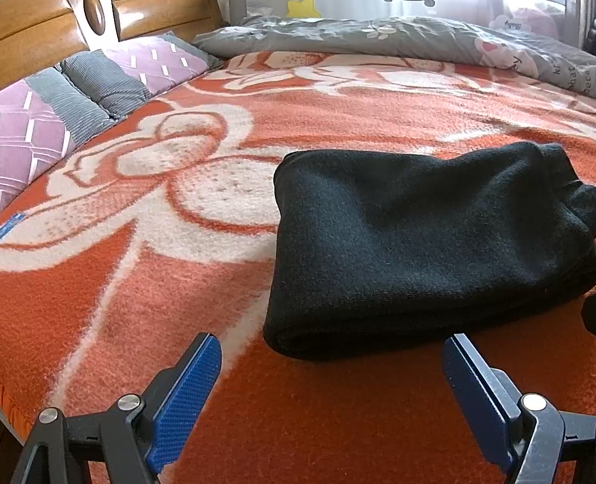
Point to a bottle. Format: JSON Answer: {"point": null}
distance camera the grey quilt at (415,37)
Give it in inches. Format: JSON Answer: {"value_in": 31.5}
Give a pixel on an orange flowered blanket, and its distance along the optical axis in inches. Format: JSON Answer: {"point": [287, 445], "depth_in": 5.4}
Is the spot at pixel (117,138) more remote from the camera than the spot at pixel (551,35)? Format: JSON Answer: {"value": false}
